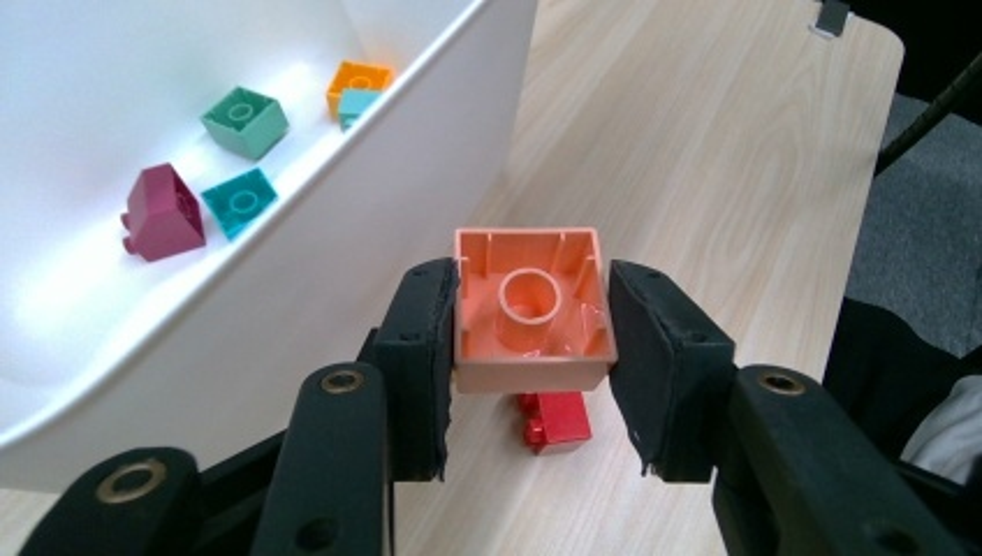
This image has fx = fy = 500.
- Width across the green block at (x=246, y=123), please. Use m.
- ~0.038 m
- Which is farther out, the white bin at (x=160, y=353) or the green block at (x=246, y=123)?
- the green block
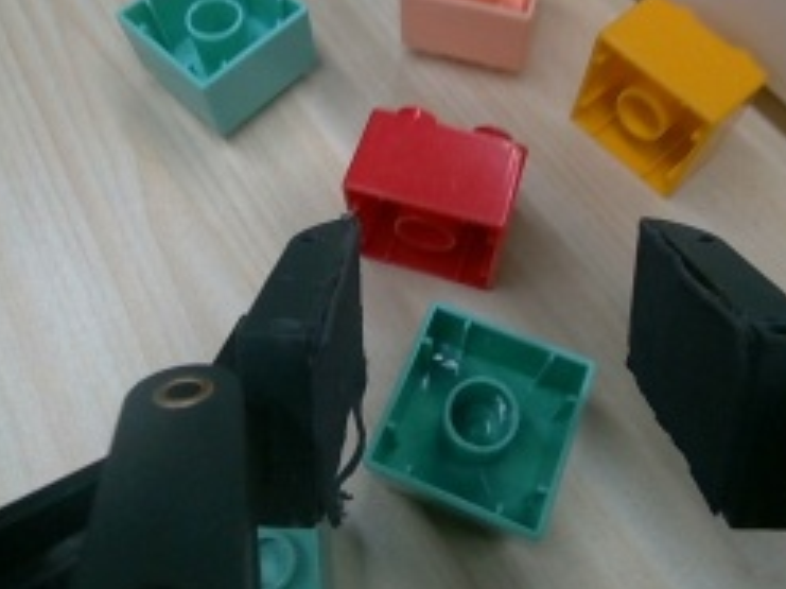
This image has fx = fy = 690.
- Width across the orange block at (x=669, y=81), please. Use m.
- ~0.032 m
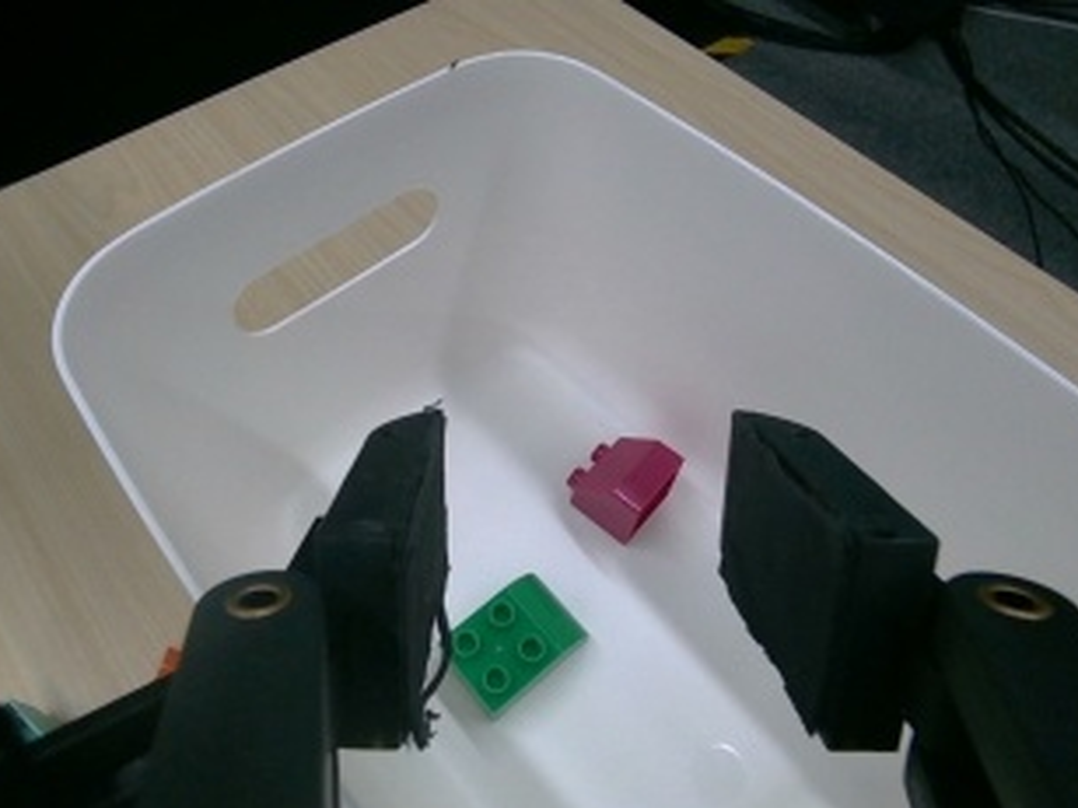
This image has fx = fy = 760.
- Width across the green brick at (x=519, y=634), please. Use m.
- ~0.042 m
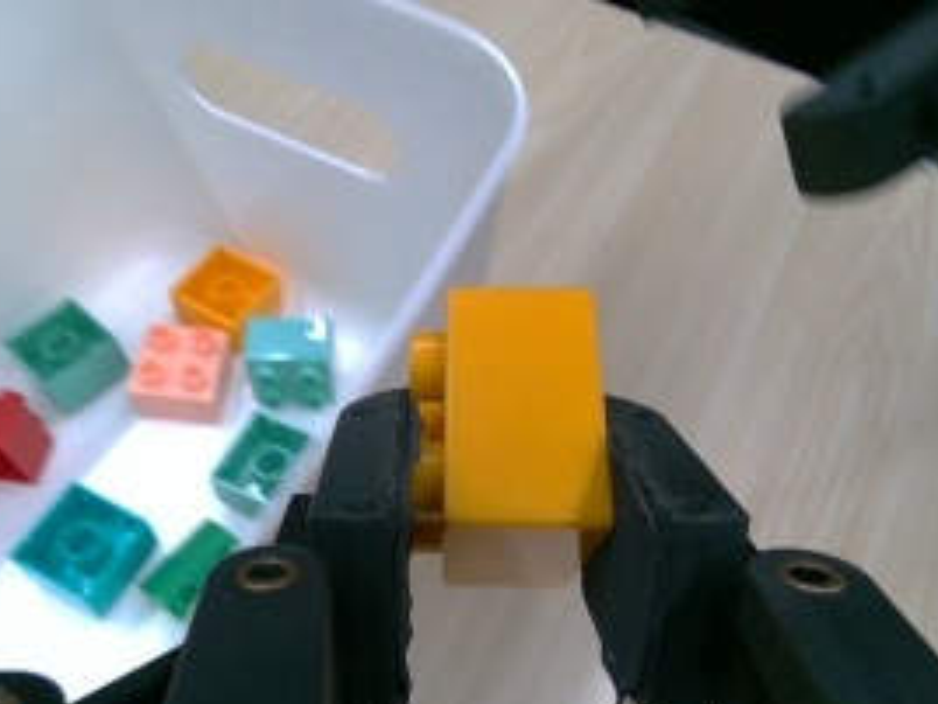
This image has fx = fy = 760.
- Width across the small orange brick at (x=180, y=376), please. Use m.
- ~0.033 m
